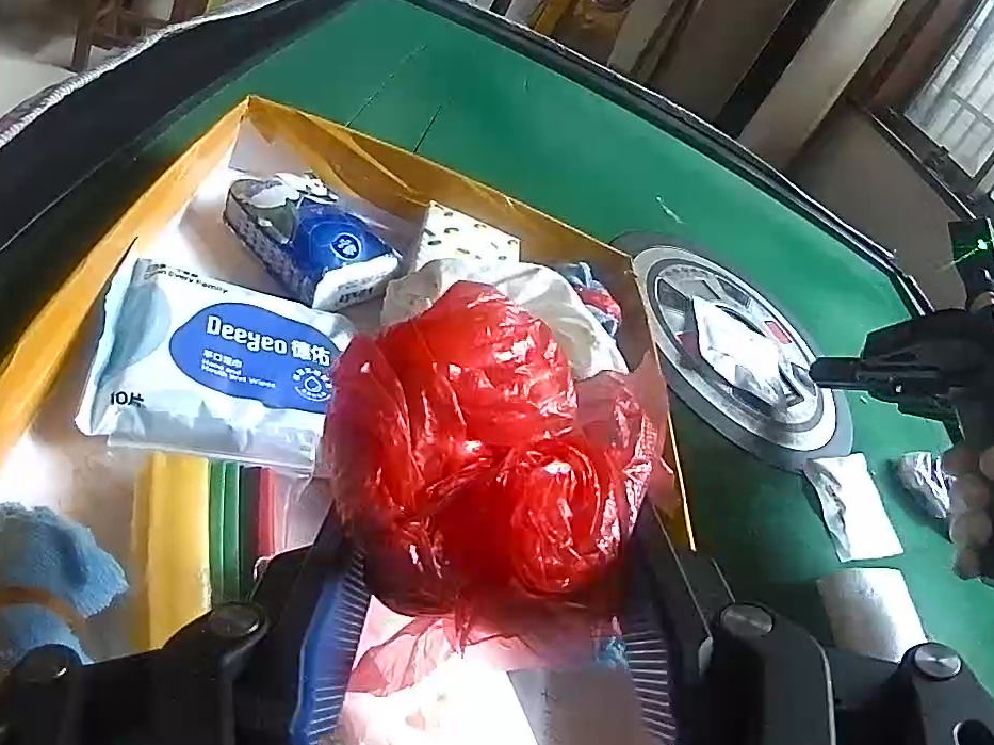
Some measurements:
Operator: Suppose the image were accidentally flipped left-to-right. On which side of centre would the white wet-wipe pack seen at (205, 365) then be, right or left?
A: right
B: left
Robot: A
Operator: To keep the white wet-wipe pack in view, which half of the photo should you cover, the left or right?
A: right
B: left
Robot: A
